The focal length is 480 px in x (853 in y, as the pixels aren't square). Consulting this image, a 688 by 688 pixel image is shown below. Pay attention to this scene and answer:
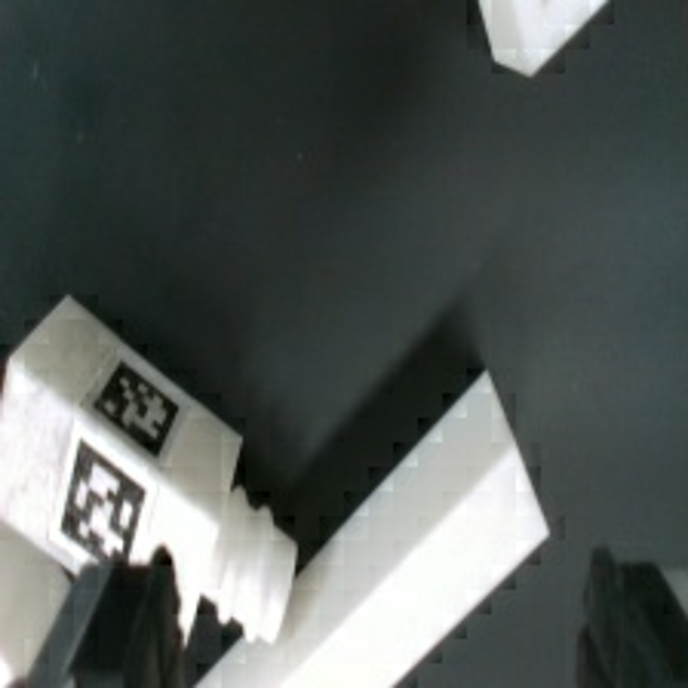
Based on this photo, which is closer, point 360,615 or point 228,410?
point 360,615

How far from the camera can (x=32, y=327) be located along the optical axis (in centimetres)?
16.4

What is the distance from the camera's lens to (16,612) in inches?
5.82

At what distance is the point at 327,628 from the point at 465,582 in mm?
44

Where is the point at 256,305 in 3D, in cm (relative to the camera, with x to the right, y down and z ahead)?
(-3.1, -0.6, 16.3)

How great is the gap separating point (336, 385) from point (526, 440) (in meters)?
0.068

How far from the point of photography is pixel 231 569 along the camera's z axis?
16.1 centimetres

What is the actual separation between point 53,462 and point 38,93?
0.209 ft

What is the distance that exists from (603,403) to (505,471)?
0.153 ft

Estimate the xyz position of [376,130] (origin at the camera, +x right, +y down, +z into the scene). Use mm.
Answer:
(9, -36, 150)

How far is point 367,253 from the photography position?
158mm

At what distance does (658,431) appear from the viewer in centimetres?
17.0

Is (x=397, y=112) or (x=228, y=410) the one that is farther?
(x=228, y=410)

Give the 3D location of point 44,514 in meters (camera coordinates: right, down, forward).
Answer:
(-0.091, 0.030, 0.146)

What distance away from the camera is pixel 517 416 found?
0.555 ft

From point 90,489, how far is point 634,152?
0.575 ft

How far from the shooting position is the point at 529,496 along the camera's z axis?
0.485 feet

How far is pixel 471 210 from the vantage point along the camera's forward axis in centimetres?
15.4

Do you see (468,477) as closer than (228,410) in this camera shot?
Yes

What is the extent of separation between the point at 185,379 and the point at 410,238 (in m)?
0.081

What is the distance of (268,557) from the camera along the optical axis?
0.166 metres
